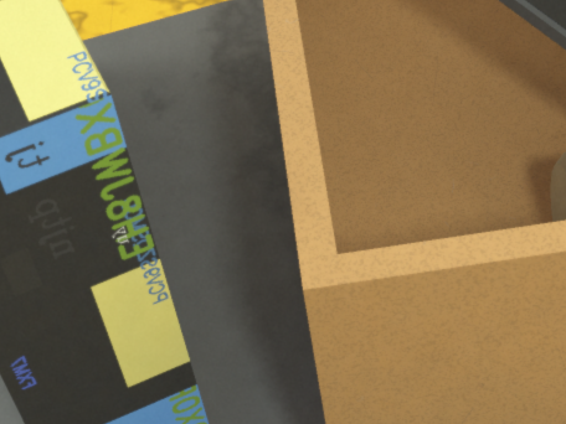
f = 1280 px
Relative to the camera, point x=372, y=110 sits at a depth of 64 cm.
Between point x=303, y=376 and point x=411, y=89, the one that comes first in depth is point x=303, y=376.
Compared with point x=447, y=272, point x=199, y=353 is farther from the lens by 20 cm.
The estimated distance from point x=372, y=110 to point x=89, y=301 is 26 cm.
